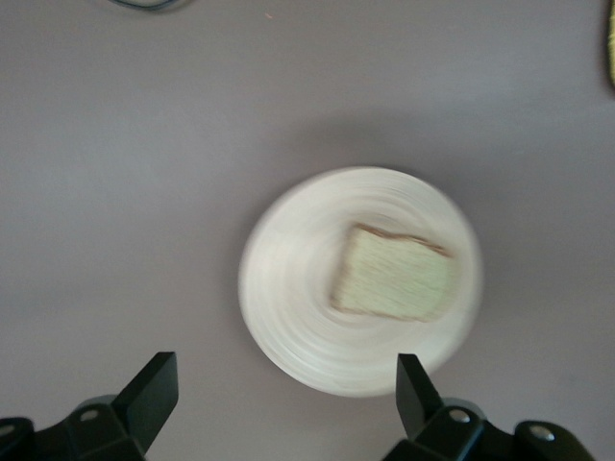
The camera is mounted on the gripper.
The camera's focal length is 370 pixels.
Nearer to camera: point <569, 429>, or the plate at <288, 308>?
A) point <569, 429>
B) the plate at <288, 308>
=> B)
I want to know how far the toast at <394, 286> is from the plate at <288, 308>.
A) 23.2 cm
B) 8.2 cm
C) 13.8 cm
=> C)
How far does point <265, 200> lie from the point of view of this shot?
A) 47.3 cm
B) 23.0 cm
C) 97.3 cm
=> A)
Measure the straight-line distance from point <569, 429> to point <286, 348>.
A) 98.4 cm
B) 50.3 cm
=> B)
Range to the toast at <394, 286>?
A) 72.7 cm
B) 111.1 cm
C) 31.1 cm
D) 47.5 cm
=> D)
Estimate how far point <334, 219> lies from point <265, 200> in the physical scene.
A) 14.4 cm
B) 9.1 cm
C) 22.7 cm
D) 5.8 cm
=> B)
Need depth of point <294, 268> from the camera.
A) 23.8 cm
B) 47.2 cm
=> B)
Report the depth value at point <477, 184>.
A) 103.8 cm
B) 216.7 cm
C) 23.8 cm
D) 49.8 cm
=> D)
